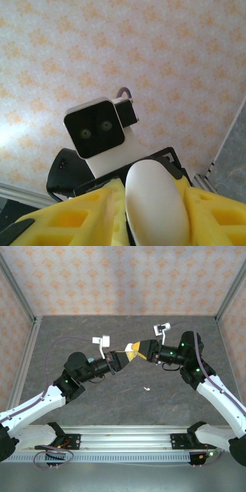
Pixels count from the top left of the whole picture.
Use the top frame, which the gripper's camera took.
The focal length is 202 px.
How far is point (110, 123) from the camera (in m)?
0.167
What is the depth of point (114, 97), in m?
0.717
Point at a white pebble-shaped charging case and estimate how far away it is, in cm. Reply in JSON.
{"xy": [155, 218], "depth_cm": 7.3}
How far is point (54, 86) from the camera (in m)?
0.685
